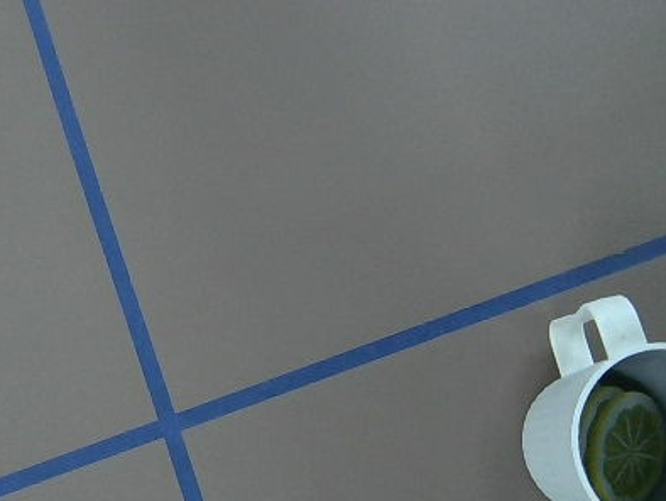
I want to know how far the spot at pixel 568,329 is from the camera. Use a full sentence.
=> Relative to the camera, the spot at pixel 568,329 sits at a depth of 42.3 centimeters.
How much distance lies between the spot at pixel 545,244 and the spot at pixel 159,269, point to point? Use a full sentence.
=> As the crow flies, the spot at pixel 545,244 to the spot at pixel 159,269 is 21.9 centimeters.
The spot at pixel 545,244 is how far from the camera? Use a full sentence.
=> From the look of it, the spot at pixel 545,244 is 45.6 centimeters from the camera.
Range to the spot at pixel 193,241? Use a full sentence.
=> The spot at pixel 193,241 sits 45.2 centimeters from the camera.
